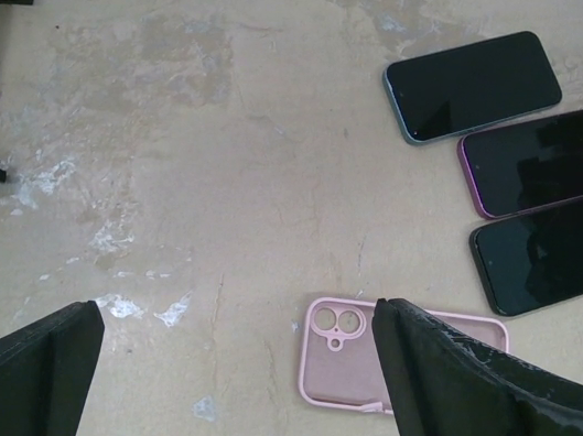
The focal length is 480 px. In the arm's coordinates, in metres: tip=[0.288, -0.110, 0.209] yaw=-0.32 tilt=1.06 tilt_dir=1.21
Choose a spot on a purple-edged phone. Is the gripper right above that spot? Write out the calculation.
Purple-edged phone: at (538, 163)
Spot straight below the gripper: (233, 326)
Offset right in the image ≈ 0.241 m
Offset up in the image ≈ 0.129 m
Image right, in the arm's axes = (cos(yaw), sin(yaw)) = (cos(-0.32), sin(-0.32)) = (0.949, -0.315)
Image up, in the arm's axes = (-sin(yaw), cos(yaw)) = (0.315, 0.949)
Move = offset right · image right + offset up · image up = 0.241 · (0.949, -0.315) + 0.129 · (0.315, 0.949) = (0.269, 0.047) m
Goal = tip + move = (0.288, -0.110) + (0.269, 0.047) = (0.557, -0.063) m
Distance to move = √(0.269² + 0.047²) = 0.273 m
Lined up (within 0.02 m)? 0.273 ≥ 0.02, so no
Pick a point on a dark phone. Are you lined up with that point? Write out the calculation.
Dark phone: at (463, 87)
Spot straight below the gripper: (233, 326)
Offset right in the image ≈ 0.183 m
Offset up in the image ≈ 0.191 m
Image right, in the arm's axes = (cos(yaw), sin(yaw)) = (cos(-0.32), sin(-0.32)) = (0.949, -0.315)
Image up, in the arm's axes = (-sin(yaw), cos(yaw)) = (0.315, 0.949)
Move = offset right · image right + offset up · image up = 0.183 · (0.949, -0.315) + 0.191 · (0.315, 0.949) = (0.234, 0.124) m
Goal = tip + move = (0.288, -0.110) + (0.234, 0.124) = (0.522, 0.014) m
Distance to move = √(0.234² + 0.124²) = 0.265 m
Lined up (within 0.02 m)? 0.265 ≥ 0.02, so no
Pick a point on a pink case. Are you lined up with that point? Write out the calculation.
Pink case: at (341, 381)
Spot straight below the gripper: (233, 326)
Offset right in the image ≈ 0.078 m
Offset up in the image ≈ -0.037 m
Image right, in the arm's axes = (cos(yaw), sin(yaw)) = (cos(-0.32), sin(-0.32)) = (0.949, -0.315)
Image up, in the arm's axes = (-sin(yaw), cos(yaw)) = (0.315, 0.949)
Move = offset right · image right + offset up · image up = 0.078 · (0.949, -0.315) + (-0.037) · (0.315, 0.949) = (0.062, -0.060) m
Goal = tip + move = (0.288, -0.110) + (0.062, -0.060) = (0.350, -0.170) m
Distance to move = √(0.062² + (-0.060)²) = 0.086 m
Lined up (within 0.02 m)? 0.086 ≥ 0.02, so no
